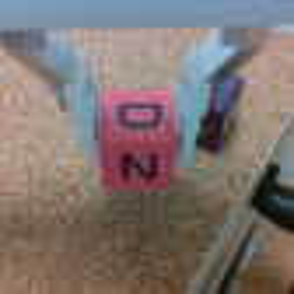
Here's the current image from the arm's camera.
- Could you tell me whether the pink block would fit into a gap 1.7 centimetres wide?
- No.
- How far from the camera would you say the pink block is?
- 17.0 centimetres.
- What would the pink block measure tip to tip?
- 5.3 centimetres.
